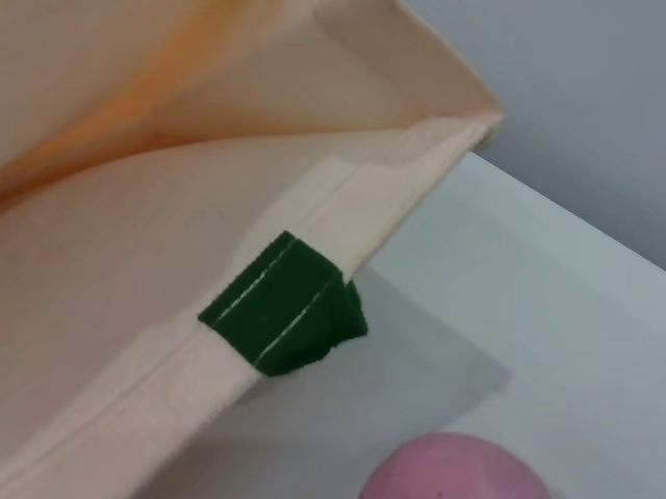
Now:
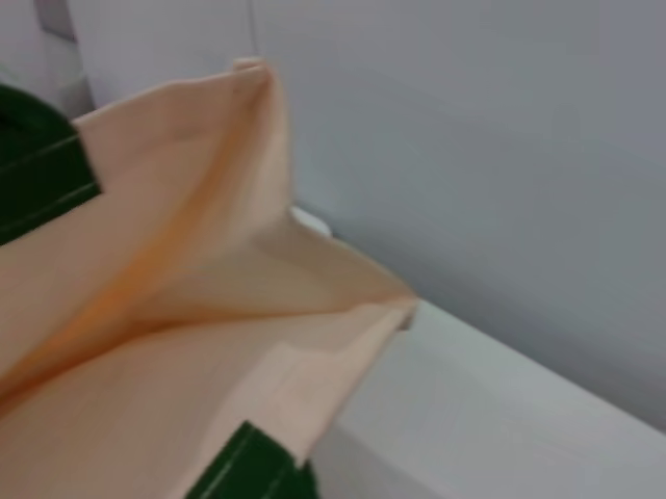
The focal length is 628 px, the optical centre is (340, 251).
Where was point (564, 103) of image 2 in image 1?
out of view
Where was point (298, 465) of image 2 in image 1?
[345, 280]
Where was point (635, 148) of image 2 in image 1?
out of view
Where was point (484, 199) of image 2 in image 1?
[561, 37]
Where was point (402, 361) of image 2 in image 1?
[442, 211]
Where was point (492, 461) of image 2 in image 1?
[532, 318]
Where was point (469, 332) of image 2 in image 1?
[518, 189]
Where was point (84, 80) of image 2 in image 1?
out of view
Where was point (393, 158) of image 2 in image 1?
out of view
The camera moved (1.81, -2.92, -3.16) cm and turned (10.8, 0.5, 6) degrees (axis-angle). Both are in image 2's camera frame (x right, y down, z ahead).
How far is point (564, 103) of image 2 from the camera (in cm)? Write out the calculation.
Same point in image 1: out of view, so can't triangulate
Depth ≈ 33.8 cm
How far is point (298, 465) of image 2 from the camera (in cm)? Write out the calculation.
Same point in image 1: (345, 280)
Lens distortion: small
Corrected for the turn = (345, 280) rotated by (-10.8, -0.5, -6) degrees = (349, 400)
Parallax in y = 400 − 465 = -65 px
Pixels from centre = 400 − 251 = 149 px
Depth = (focal length × move down − pixels from centre × move ahead) ÷ parallax = (628 × (-2.92) − 149 × (-3.16)) ÷ (-65) = (-1833.76 − (-470.84)) ÷ (-65) = -1362.92 ÷ (-65) = 21.0 cm
